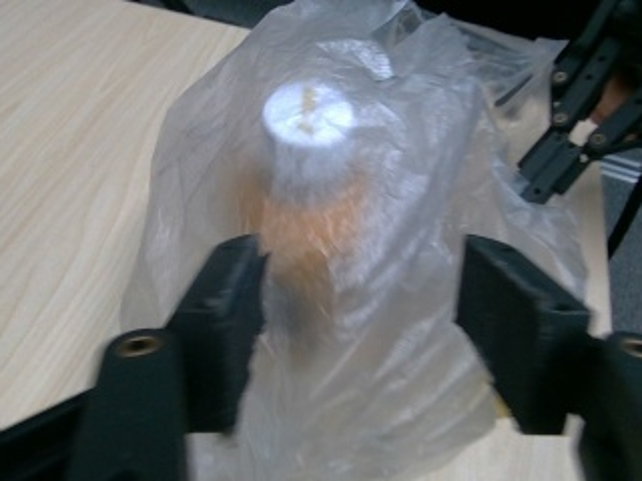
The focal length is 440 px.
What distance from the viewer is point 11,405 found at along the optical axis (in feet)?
0.788

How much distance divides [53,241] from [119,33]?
241mm

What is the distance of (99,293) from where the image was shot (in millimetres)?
279

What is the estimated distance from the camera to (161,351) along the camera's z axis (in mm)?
66

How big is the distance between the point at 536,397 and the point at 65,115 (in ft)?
1.324

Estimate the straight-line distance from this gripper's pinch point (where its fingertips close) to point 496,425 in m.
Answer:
0.189

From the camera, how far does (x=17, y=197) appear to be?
0.316 metres

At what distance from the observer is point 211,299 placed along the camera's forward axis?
76mm

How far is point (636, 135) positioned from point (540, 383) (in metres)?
0.193

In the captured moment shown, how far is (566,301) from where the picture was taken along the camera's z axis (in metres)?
0.072

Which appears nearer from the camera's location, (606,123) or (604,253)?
(606,123)

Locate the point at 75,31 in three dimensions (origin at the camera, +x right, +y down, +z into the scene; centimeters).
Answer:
(-24.0, -20.5, 42.3)

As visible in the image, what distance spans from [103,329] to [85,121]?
19.0 centimetres

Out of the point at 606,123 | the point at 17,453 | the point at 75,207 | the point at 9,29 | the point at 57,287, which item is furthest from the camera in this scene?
the point at 9,29

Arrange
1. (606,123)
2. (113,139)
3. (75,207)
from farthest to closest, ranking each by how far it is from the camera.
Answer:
1. (113,139)
2. (75,207)
3. (606,123)

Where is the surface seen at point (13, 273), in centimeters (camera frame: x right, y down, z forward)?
(-20.1, 2.2, 28.4)

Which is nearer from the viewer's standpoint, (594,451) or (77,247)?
(594,451)

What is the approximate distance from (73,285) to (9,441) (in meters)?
0.250

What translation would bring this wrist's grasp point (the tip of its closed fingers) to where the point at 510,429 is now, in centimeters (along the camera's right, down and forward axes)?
(9.8, 10.1, 13.3)

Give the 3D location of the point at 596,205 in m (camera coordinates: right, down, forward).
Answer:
(0.216, -0.028, 0.338)

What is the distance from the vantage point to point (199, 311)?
0.072 metres

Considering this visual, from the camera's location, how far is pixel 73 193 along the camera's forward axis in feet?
1.052

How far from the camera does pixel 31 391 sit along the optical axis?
24.5 centimetres

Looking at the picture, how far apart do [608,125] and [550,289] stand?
0.181m

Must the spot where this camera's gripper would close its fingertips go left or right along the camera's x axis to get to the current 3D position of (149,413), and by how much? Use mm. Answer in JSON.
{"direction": "left", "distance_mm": 32}

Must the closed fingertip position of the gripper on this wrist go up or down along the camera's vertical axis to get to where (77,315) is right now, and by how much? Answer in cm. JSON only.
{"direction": "down", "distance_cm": 3.9}
